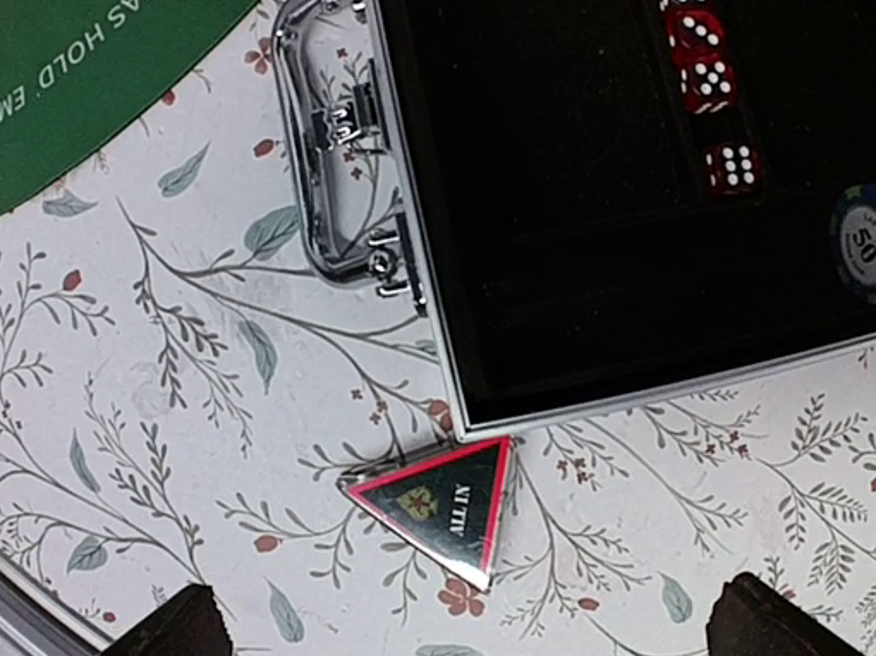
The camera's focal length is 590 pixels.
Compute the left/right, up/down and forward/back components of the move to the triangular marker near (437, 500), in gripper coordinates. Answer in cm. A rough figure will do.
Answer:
1cm left, then 5cm down, then 9cm forward
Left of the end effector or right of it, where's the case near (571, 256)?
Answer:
right
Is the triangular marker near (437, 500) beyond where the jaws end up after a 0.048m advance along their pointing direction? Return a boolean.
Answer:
true
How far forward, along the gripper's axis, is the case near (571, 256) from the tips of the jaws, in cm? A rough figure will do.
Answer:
11cm
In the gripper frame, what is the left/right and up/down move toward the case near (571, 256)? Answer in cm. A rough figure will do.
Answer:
3cm right, then 3cm up
